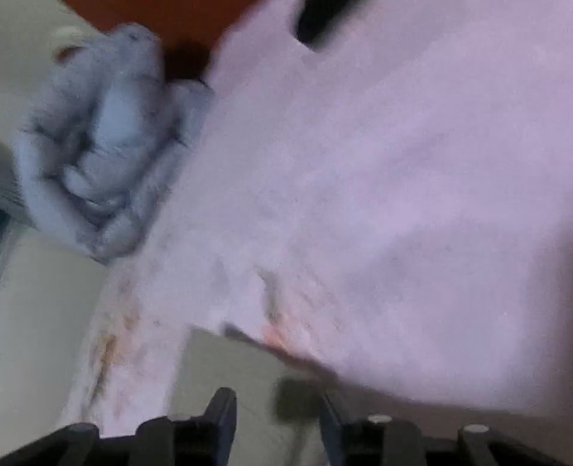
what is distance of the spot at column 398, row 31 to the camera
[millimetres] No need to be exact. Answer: approx. 279 millimeters
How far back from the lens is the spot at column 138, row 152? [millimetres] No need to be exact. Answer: approx. 882 millimeters
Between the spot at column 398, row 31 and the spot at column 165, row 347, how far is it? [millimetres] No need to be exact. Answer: approx. 343 millimeters
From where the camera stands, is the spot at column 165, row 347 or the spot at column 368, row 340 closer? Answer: the spot at column 368, row 340
